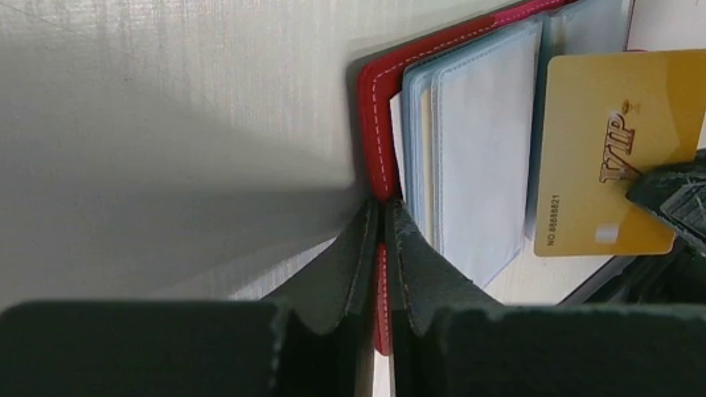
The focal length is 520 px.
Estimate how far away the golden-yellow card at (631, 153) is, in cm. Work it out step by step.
Real size ~ 5.4 cm
Edges: (542, 146), (693, 158)
Apparent size = sqrt((693 - 542)**2 + (158 - 146)**2) = 151 px
Depth = focal length * real size / apparent size = 520 * 5.4 / 151 = 18.6 cm
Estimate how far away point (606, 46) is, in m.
0.212
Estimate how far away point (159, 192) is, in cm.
10.0
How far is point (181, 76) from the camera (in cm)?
9.5
